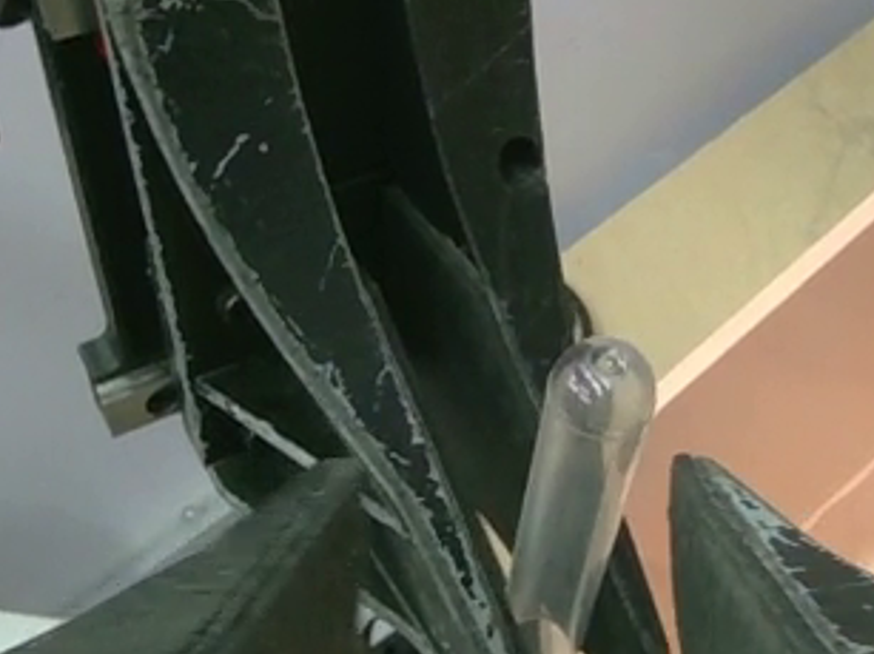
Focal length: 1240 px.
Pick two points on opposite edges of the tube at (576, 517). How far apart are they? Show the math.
True size ≈ 1.2 cm
Endpoints: (522, 503), (616, 528)
Size in the image = √((616 − 522)² + (528 − 503)²) = 97 px
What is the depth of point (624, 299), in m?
0.699
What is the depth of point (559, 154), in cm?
73.7
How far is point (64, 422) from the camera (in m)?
0.715
